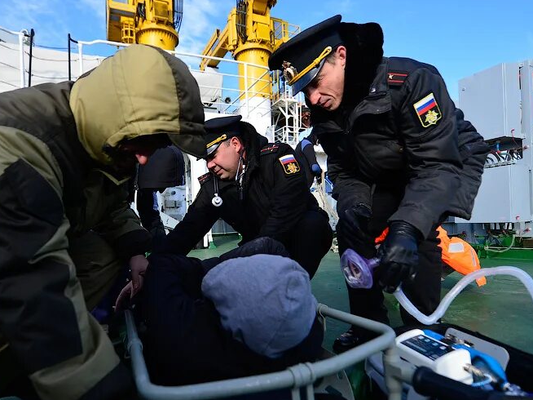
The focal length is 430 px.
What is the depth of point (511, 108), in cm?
424.9
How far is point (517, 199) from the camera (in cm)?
422.3
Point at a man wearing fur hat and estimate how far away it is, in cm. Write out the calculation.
Location: (386, 155)
Edge pixels: (337, 15), (430, 309)
Apparent span = sqrt((430 - 337)^2 + (309 - 15)^2) = 308 px
Real span ≈ 120.3 cm
Depth = focal length * real span / apparent span = 430 * 120.3 / 308 = 168.0 cm
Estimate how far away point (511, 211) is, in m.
4.22
